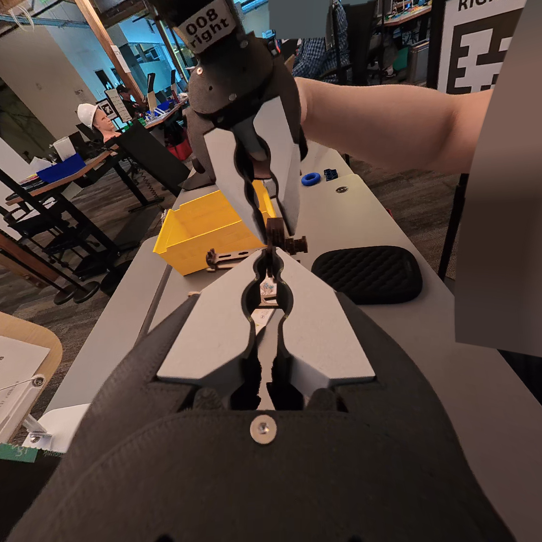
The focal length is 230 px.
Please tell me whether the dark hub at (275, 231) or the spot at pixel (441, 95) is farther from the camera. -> The spot at pixel (441, 95).
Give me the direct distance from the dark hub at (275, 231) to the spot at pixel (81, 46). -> 788.6 centimetres.
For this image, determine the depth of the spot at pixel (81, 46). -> 489.8 centimetres.
